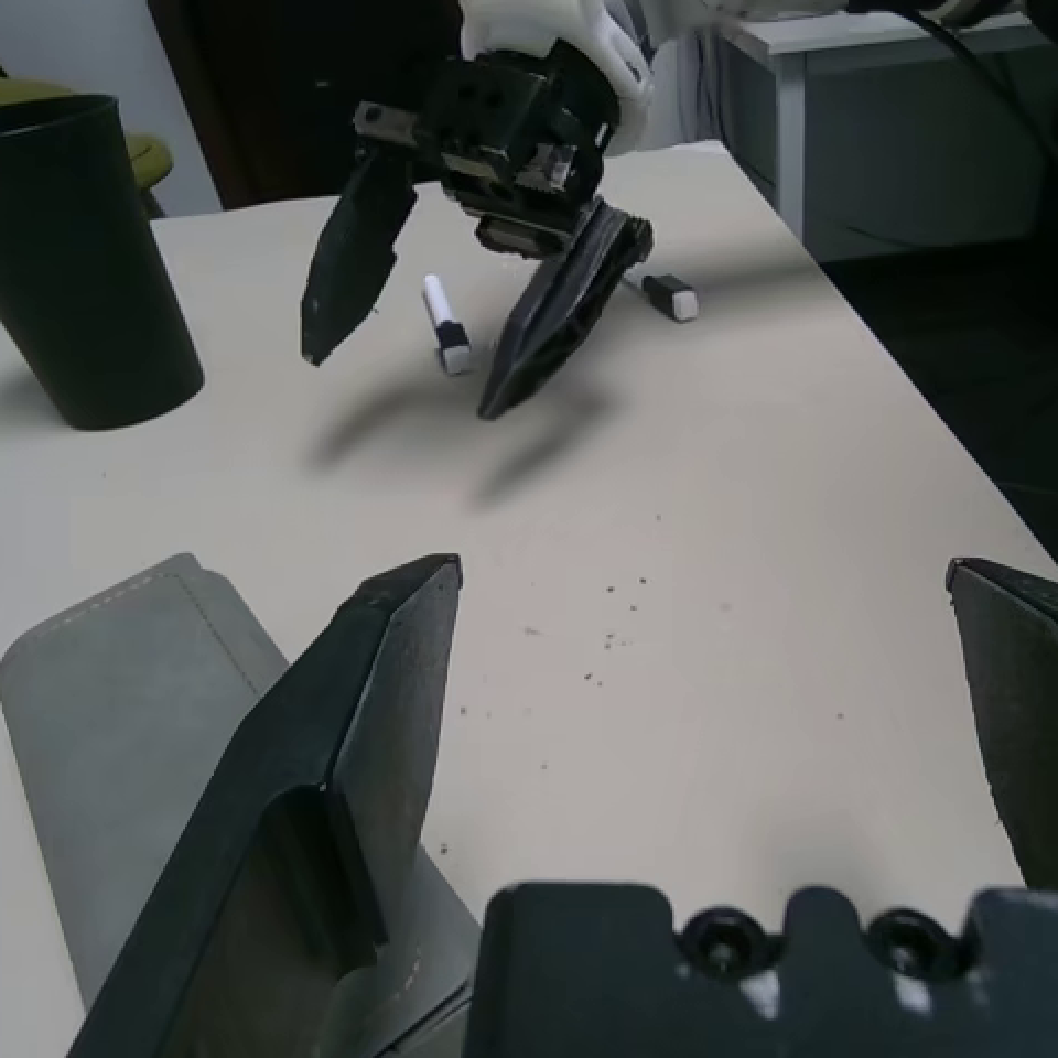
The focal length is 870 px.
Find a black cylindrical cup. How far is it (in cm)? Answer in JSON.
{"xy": [36, 208], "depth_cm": 31.6}
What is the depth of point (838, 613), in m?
0.235
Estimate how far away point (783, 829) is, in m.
0.184
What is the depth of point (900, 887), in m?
0.171
